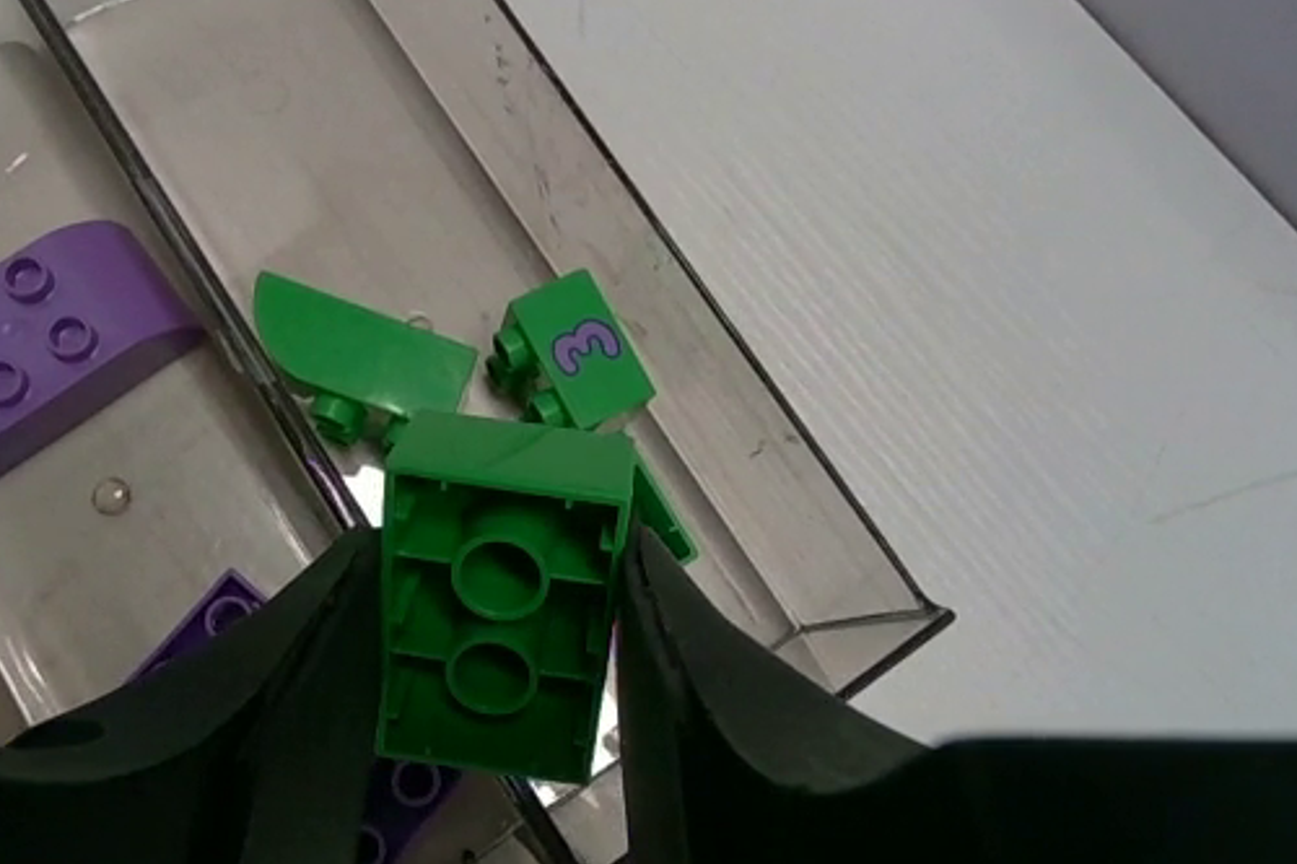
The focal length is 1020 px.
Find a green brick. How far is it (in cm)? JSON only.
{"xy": [501, 629], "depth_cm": 13.7}
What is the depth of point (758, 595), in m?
0.242
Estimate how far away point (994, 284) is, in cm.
27.2
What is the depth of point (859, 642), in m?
0.193
